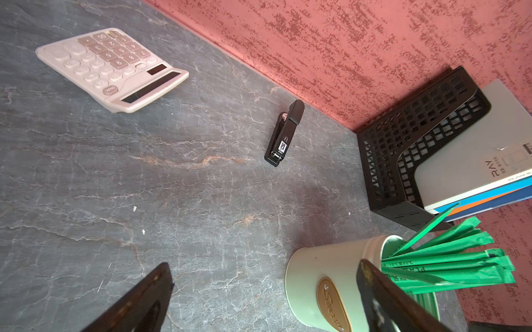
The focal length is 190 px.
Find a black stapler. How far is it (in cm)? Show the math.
Pixel: (289, 119)
Edges: (270, 163), (297, 99)
Size in the image = sqrt((297 - 270)^2 + (163 - 99)^2) = 69 px
Physical size ≈ 14.8 cm
Distance = focal length * physical size / size in the image = 190 * 14.8 / 69 = 40.8 cm
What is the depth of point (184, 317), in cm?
21.5
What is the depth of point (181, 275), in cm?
22.8
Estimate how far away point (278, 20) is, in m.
0.408
